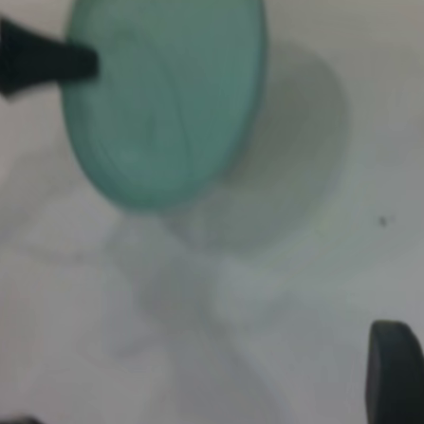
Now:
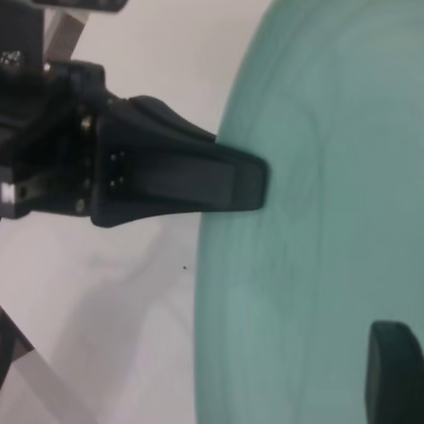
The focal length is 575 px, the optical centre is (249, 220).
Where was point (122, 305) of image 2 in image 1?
[12, 299]
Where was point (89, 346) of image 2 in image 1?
out of view
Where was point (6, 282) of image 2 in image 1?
out of view
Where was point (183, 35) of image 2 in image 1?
hidden
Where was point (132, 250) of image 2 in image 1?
[22, 248]
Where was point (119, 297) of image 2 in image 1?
[8, 292]
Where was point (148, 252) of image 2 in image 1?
[41, 248]
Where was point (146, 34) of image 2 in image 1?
hidden
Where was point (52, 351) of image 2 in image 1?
out of view
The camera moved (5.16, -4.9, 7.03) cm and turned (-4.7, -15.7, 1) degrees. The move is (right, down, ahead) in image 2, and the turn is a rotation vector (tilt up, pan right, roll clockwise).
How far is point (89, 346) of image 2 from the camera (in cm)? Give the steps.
Match in image 1: out of view, so can't triangulate
Depth ≈ 56.4 cm
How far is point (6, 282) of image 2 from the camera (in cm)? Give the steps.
Match in image 1: out of view, so can't triangulate
Depth ≈ 73.8 cm
